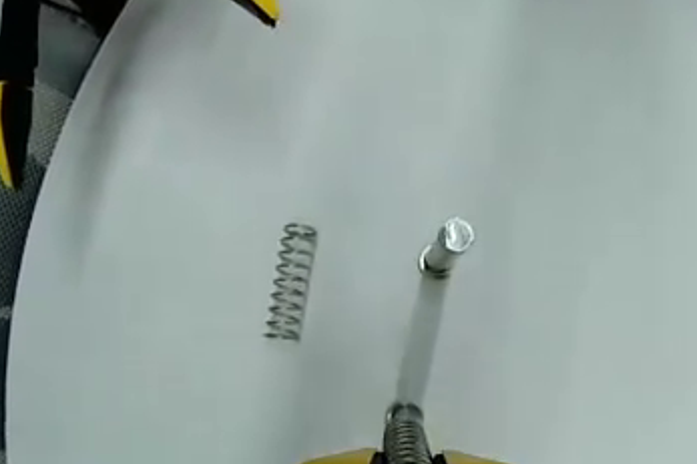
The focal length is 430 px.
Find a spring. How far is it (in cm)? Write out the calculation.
Location: (292, 282)
Endpoints: (281, 338), (301, 225)
Apparent span = √((301 − 281)² + (338 − 225)²) = 115 px
Actual span ≈ 5.3 cm
Distance = focal length × actual span ÷ apparent span = 430 × 5.3 ÷ 115 = 19.8 cm
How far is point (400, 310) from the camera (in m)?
0.191
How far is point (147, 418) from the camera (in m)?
0.177
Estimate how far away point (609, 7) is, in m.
0.227
